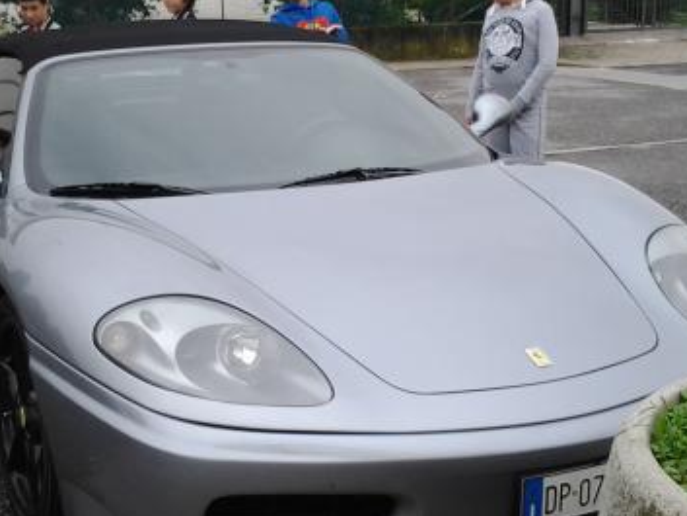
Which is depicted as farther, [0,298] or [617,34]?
[617,34]

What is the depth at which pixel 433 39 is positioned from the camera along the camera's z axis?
65.6 feet

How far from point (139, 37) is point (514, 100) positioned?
2.13m

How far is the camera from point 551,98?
14.3 meters

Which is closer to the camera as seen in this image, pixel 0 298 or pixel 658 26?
pixel 0 298

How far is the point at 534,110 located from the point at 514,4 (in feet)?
1.78

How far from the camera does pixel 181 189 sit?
352 centimetres

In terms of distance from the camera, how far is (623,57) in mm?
20496

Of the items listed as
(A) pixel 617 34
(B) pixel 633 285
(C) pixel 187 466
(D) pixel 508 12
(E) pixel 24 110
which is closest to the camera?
(C) pixel 187 466

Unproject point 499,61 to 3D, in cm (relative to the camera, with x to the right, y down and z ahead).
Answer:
(77, -97, 585)

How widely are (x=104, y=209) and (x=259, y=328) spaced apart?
81cm

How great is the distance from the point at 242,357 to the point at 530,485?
700mm

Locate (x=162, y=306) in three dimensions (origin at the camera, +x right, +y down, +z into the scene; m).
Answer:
(-0.43, 0.12, 2.82)

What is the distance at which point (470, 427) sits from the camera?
260cm

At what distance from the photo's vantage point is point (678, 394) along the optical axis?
2.37 meters

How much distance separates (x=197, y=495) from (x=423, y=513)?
0.48 metres

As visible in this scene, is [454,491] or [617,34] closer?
[454,491]

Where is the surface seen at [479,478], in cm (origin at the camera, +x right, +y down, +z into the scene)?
(29, 47, 256)

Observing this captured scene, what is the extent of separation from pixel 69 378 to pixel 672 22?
25827 mm

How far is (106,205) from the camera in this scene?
133 inches

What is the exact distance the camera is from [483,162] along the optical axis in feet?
13.0

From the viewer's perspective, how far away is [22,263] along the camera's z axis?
3.17 meters

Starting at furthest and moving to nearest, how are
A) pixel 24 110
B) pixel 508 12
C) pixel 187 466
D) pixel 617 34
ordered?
pixel 617 34 → pixel 508 12 → pixel 24 110 → pixel 187 466
